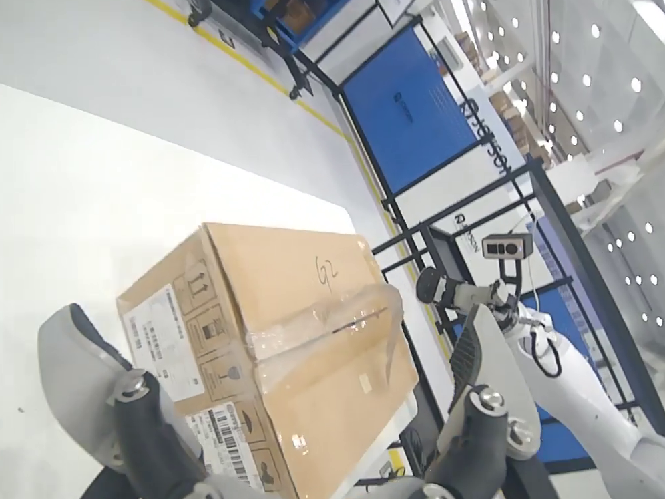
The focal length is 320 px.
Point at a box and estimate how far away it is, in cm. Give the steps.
Pixel: (273, 339)
Endpoints: (198, 229), (361, 461)
Size in the image = √((361 - 198)² + (461 - 229)²) = 284 px
Physical size ≈ 24.8 cm
Distance from the camera = focal length × physical size / size in the image = 320 × 24.8 / 284 = 27.9 cm
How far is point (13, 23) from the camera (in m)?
1.01
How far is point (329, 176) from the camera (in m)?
2.66
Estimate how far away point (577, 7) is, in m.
3.55
